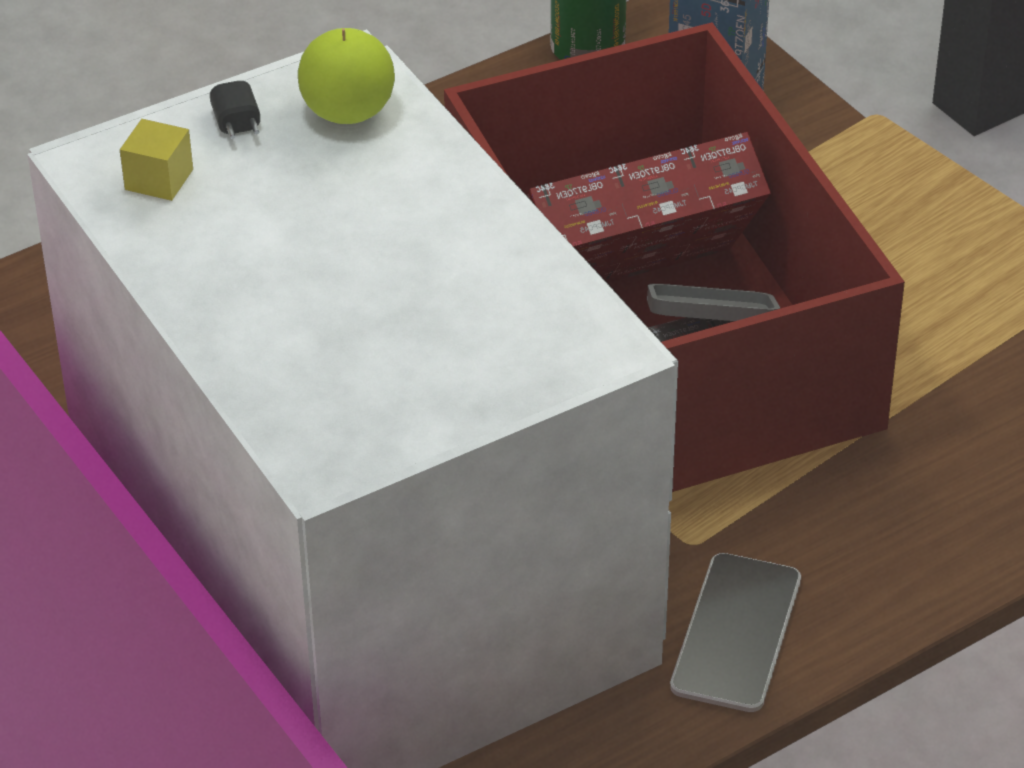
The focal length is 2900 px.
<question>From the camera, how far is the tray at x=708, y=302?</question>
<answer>roughly 248cm</answer>
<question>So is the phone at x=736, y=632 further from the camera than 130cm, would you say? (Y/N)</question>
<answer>Y</answer>
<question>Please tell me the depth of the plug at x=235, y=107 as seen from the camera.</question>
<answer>roughly 225cm</answer>
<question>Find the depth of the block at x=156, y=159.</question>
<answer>roughly 218cm</answer>
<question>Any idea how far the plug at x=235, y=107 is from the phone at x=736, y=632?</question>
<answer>roughly 57cm</answer>
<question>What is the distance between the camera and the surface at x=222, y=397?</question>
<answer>roughly 205cm</answer>
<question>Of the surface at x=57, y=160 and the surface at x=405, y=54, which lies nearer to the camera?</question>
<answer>the surface at x=57, y=160</answer>
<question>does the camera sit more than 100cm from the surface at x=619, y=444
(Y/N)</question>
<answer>Y</answer>
